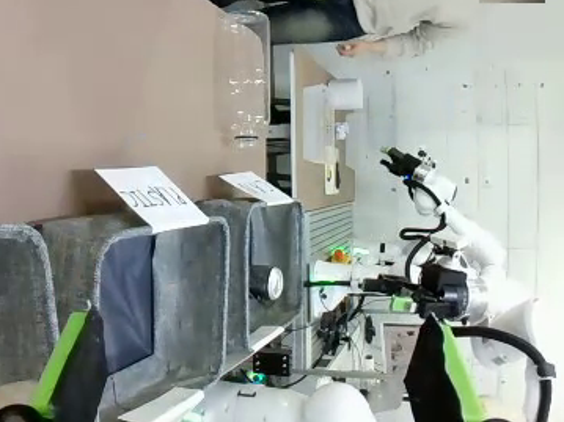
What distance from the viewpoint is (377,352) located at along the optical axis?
268.8 centimetres

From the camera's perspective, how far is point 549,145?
2.893 meters

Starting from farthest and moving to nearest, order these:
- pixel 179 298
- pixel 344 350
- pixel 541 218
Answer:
pixel 541 218, pixel 344 350, pixel 179 298

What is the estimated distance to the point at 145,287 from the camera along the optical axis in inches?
28.25

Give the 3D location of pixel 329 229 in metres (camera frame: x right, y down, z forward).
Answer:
(0.204, 0.081, 2.445)

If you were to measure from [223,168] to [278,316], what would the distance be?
0.295 m

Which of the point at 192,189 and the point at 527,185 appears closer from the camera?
the point at 192,189

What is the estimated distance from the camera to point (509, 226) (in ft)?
9.858

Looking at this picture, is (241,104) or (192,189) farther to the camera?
(241,104)

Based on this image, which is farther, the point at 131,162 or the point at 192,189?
the point at 192,189

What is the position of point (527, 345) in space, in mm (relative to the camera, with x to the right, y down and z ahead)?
(427, 233, 908)

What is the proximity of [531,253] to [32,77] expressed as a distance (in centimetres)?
297.7

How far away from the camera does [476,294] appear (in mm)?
968

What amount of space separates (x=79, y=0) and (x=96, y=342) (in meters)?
0.541

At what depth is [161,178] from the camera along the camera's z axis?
26.06 inches

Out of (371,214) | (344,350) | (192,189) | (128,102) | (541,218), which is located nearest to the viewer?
(128,102)

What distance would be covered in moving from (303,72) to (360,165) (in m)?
1.231

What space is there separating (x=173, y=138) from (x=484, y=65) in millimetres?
2642

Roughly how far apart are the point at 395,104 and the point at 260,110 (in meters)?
2.200

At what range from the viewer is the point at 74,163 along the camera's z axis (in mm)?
580

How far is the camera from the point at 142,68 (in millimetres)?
703

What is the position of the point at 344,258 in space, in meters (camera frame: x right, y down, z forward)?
(0.250, 0.186, 2.245)

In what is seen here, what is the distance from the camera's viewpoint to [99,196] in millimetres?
625
